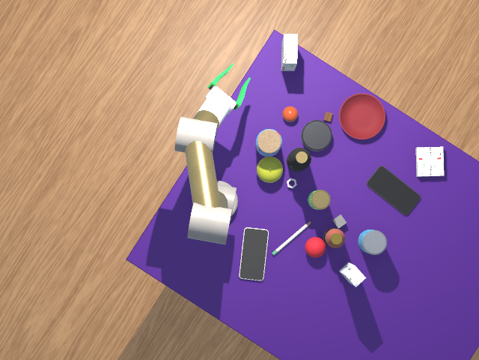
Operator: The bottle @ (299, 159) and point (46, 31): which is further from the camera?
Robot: Looks like point (46, 31).
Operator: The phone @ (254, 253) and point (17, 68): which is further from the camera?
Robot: Looks like point (17, 68).
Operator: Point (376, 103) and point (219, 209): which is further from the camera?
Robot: Looks like point (376, 103).
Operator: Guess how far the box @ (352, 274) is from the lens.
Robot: 9.8 feet from the camera.
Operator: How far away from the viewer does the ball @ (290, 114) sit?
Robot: Somewhere near 10.3 feet.
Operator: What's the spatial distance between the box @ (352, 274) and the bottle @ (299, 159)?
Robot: I get 1.1 feet.
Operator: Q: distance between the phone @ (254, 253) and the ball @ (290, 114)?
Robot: About 1.3 feet apart.
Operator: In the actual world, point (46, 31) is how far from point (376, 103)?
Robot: Roughly 4.3 feet in a straight line.
